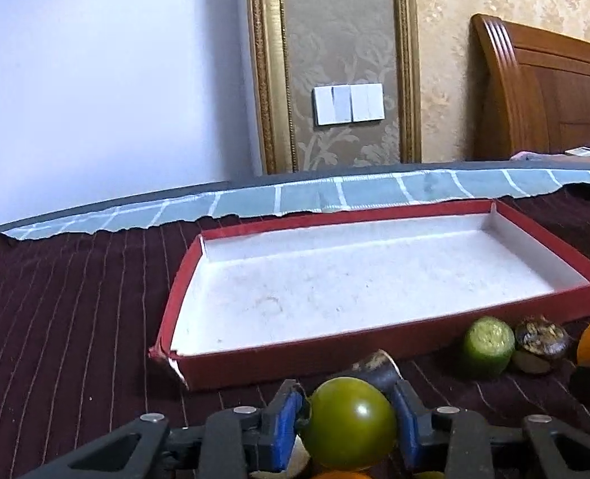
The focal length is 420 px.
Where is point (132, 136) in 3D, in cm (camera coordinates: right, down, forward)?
(-38.3, -24.6, 91.9)

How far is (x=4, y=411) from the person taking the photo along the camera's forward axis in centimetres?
24.0

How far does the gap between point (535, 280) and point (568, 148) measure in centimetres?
108.4

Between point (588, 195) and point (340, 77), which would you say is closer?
point (588, 195)

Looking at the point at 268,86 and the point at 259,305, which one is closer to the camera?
the point at 259,305

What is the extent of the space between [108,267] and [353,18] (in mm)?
783

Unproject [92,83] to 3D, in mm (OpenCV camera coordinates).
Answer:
(-473, -369, 848)

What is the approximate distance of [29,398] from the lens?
0.254 meters

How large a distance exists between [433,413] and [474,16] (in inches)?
48.91

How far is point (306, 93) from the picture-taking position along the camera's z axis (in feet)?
3.003

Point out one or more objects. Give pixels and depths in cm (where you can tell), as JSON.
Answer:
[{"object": "green round fruit", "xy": [350, 422], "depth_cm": 11.9}, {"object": "red box", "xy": [385, 343]}]

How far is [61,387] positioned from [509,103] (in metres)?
1.162

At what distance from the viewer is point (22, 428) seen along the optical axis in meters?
0.226

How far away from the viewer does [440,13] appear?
99.7 centimetres

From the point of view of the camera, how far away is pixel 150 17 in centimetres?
83.5

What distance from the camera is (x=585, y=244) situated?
1.255 feet

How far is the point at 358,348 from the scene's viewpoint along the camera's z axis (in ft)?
0.794

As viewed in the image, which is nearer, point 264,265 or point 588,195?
point 264,265
